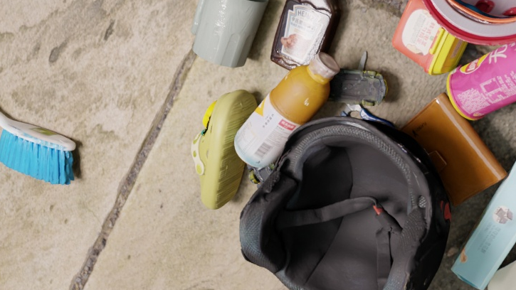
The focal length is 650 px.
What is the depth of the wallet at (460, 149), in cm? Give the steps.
Opposite edges: (421, 110), (482, 191)
Real size across the view ~ 13.3 cm
Apparent size = sqrt((482 - 421)**2 + (191 - 110)**2) = 101 px
Depth = focal length * real size / apparent size = 650 * 13.3 / 101 = 85.6 cm
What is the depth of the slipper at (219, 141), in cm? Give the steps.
Opposite edges: (231, 91), (210, 209)
Real size across the view ~ 17.7 cm
Apparent size = sqrt((231 - 210)**2 + (209 - 91)**2) = 120 px
Depth = focal length * real size / apparent size = 650 * 17.7 / 120 = 95.9 cm
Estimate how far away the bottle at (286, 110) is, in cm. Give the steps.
Opposite edges: (331, 56), (243, 161)
Real size across the view ~ 18.5 cm
Apparent size = sqrt((331 - 243)**2 + (161 - 56)**2) = 137 px
Depth = focal length * real size / apparent size = 650 * 18.5 / 137 = 87.8 cm
